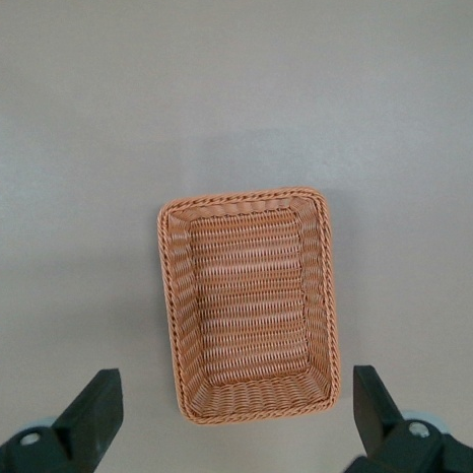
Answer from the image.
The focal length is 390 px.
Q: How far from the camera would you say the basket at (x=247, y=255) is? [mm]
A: 623 millimeters
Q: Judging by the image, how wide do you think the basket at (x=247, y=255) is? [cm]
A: 24.3 centimeters
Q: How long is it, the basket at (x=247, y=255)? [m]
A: 0.340 meters
